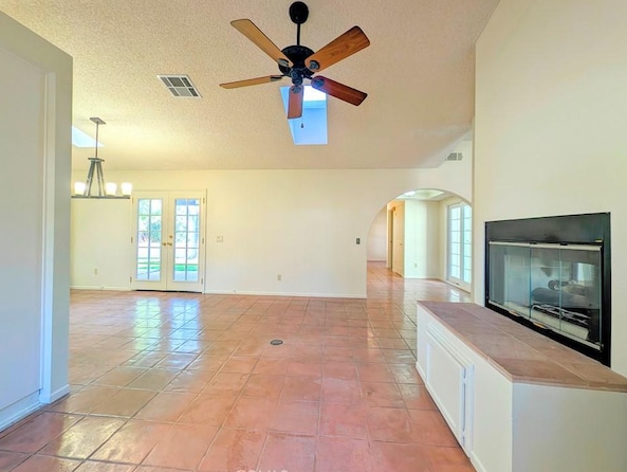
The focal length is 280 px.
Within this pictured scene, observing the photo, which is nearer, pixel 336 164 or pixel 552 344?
pixel 552 344

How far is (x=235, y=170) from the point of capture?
5.78 metres

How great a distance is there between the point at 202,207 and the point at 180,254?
1122 millimetres

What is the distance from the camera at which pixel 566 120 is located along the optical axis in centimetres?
144

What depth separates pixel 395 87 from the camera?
3298 millimetres

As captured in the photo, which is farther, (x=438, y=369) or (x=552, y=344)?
(x=438, y=369)

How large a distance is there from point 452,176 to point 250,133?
411 cm

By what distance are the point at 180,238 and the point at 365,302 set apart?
410cm

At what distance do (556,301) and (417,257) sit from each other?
6.74 m

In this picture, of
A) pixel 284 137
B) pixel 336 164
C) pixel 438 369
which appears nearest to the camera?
pixel 438 369

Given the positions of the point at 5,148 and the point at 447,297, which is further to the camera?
the point at 447,297

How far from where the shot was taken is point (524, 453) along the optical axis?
1190 millimetres

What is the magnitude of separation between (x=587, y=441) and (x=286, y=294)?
4.89m

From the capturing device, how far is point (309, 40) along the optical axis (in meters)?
2.58

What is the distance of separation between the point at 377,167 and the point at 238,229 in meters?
3.15

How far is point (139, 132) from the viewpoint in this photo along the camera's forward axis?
175 inches

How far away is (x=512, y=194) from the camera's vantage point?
76.5 inches

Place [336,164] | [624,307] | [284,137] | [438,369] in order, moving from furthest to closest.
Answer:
[336,164] → [284,137] → [438,369] → [624,307]

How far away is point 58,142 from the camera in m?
2.00

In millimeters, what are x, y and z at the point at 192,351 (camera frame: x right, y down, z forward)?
(-1297, 1238, 2967)

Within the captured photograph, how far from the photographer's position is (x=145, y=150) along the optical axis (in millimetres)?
5063

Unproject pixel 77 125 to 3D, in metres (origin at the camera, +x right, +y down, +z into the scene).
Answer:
(-3.70, -1.74, 4.25)

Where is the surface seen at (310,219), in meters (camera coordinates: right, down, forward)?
(-0.07, -0.35, 5.68)
